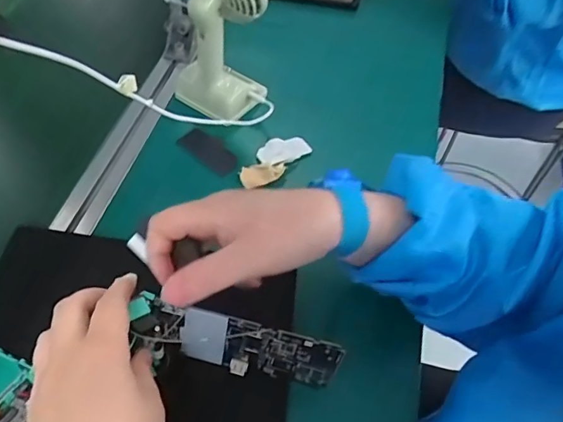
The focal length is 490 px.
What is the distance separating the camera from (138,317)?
29.6 cm

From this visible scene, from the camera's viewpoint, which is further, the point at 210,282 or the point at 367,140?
the point at 367,140

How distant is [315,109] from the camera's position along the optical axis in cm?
93.3

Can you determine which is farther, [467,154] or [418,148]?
[467,154]

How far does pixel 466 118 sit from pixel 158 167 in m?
0.60

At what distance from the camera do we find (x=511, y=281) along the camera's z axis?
35.6 cm

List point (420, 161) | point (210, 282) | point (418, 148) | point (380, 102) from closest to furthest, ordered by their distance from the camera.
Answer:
point (210, 282), point (420, 161), point (380, 102), point (418, 148)

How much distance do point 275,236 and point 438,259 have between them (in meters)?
0.11

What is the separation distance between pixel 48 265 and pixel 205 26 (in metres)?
0.27

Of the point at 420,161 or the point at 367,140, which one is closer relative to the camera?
the point at 420,161

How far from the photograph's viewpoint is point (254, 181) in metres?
0.48

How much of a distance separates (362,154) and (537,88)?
344mm

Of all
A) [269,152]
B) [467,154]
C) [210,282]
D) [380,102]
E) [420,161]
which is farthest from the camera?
[467,154]

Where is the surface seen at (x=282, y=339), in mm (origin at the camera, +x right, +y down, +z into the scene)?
(0, 83, 316)

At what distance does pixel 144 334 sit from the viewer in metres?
0.29

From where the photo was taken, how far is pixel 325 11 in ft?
2.30

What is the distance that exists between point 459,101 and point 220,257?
663mm

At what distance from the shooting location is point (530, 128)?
89.5 centimetres

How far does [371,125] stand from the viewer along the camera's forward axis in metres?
0.99

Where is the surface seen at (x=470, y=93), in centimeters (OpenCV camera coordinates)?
(30.0, -18.8, 82.1)

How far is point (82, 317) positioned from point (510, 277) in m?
0.29

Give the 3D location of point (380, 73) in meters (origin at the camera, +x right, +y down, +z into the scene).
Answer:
(0.172, -0.243, 0.887)

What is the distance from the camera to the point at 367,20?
0.77m
